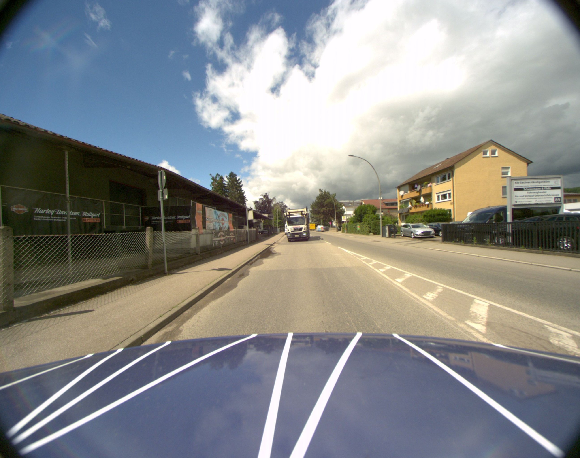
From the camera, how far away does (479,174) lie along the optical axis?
2776cm

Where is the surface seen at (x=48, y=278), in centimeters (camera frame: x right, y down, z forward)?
(-724, 141, 609)

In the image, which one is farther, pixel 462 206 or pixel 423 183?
pixel 423 183

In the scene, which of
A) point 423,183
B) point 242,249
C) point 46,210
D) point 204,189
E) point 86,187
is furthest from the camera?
point 423,183

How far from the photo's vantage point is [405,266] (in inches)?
315

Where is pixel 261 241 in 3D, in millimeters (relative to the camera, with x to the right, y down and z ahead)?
(-3524, 1220, 24577)

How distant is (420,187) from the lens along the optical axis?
3454 centimetres

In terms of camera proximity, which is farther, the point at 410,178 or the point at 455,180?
the point at 410,178

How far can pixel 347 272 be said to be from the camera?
7.14 metres

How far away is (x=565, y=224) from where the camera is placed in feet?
26.3

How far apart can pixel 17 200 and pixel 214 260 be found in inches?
249

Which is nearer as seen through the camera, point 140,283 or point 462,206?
point 140,283

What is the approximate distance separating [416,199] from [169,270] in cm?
4273

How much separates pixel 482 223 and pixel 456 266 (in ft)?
26.8

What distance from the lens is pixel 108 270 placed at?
280 inches

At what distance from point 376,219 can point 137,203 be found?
1061 inches

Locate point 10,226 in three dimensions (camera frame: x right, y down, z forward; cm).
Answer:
(-787, -14, 572)

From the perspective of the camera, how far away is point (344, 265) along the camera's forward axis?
27.8ft

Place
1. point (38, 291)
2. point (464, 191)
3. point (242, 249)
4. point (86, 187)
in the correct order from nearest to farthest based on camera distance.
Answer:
point (38, 291) → point (86, 187) → point (242, 249) → point (464, 191)

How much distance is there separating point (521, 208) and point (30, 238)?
2021cm

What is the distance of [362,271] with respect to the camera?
7.24 m

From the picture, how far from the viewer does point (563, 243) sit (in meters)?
8.97

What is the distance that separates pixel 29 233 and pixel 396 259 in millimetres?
13344
